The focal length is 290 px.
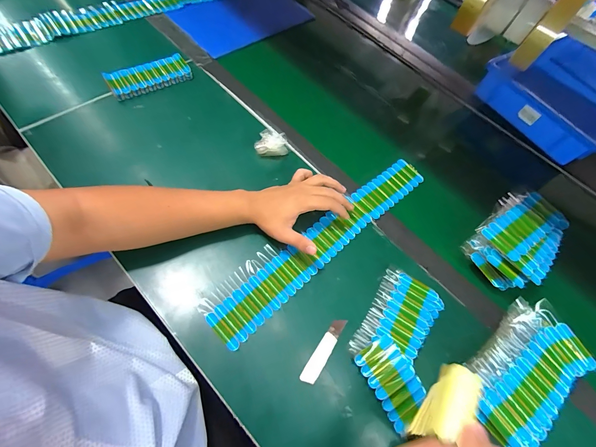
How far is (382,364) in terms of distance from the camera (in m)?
0.392

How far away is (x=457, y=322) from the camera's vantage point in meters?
0.452

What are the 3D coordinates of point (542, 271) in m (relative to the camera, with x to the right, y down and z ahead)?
(0.364, 0.071, 0.434)

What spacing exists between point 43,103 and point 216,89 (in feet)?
1.408

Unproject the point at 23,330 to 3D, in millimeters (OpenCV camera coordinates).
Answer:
(-260, 101, 276)

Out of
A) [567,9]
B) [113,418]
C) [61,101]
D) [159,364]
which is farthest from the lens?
[61,101]

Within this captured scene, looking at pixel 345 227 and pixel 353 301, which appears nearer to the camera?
pixel 353 301

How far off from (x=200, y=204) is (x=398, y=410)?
384mm

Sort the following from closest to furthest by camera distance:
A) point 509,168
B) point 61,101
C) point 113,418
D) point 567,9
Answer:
point 113,418
point 567,9
point 61,101
point 509,168

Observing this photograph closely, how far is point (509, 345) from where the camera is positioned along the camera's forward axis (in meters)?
0.379

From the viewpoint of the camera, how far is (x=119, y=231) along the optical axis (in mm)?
374

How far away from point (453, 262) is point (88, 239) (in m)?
0.567

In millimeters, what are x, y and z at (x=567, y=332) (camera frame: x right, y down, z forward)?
(356, 145, 385)

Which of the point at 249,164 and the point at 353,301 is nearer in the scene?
the point at 353,301

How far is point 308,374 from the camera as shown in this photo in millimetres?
390

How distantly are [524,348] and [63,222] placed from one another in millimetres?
587

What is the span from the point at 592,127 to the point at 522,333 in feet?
2.694

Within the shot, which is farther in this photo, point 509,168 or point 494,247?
point 509,168

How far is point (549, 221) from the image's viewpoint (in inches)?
18.69

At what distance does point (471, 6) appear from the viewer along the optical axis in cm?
63.1

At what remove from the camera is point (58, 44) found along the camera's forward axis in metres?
0.598

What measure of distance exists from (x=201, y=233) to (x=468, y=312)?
17.18 inches

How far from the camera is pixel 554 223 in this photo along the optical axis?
0.478 m
